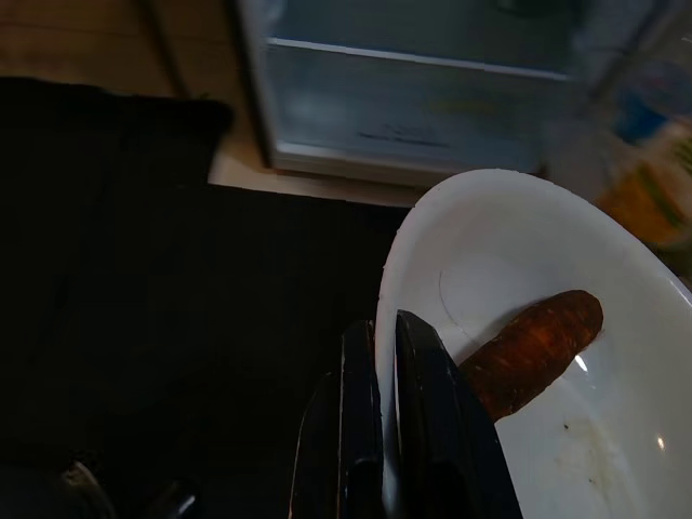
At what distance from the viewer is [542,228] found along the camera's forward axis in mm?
154

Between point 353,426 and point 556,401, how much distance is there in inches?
4.63

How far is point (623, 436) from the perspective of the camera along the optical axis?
0.511 feet

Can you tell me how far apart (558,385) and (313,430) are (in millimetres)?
122

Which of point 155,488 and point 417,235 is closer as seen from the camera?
point 417,235

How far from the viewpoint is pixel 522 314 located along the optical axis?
0.158 metres

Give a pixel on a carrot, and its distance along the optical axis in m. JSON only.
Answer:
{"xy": [530, 346], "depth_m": 0.137}

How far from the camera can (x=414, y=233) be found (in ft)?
0.366

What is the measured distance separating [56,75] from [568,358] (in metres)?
1.126

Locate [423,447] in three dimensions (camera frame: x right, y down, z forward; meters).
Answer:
(0.012, 0.030, 0.067)

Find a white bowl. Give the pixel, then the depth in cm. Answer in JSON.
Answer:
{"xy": [508, 249], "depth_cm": 15.8}

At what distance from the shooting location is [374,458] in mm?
65

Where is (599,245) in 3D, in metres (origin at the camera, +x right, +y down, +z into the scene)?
(0.091, -0.002, 0.155)

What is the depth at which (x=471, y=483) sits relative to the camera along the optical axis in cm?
6.3

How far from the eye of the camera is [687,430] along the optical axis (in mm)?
148

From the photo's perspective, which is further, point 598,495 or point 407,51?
point 407,51

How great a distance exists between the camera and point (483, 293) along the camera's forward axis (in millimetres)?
160

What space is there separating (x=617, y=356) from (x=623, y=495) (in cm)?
4.7

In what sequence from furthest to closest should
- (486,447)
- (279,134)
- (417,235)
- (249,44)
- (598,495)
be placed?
(279,134) > (249,44) > (598,495) > (417,235) > (486,447)
